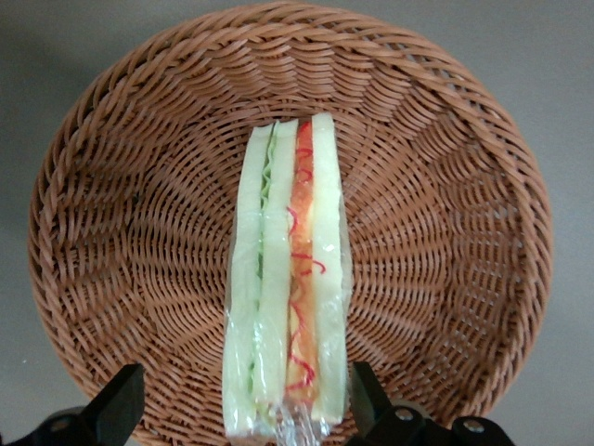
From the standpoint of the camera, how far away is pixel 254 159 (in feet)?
0.623

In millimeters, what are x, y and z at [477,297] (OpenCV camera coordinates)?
(112, 44, 226)

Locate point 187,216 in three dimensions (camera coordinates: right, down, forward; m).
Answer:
(-0.073, -0.008, 0.234)

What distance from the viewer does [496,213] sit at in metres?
0.200

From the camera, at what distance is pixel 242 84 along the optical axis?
20.0 centimetres

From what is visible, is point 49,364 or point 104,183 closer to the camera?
point 104,183

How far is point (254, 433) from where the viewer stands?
0.152 m

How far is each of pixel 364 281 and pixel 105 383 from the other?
0.597ft

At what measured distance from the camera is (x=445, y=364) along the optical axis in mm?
239

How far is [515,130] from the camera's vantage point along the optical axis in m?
0.176

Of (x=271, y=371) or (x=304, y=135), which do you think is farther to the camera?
(x=304, y=135)

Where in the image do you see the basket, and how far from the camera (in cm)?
(111,187), 21.4 cm

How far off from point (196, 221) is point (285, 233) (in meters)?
0.093

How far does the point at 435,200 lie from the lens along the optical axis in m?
0.229

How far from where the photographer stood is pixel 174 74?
181 millimetres

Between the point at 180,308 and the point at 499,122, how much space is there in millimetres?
224

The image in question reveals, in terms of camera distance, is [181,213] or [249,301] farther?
[181,213]

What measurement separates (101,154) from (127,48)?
75mm
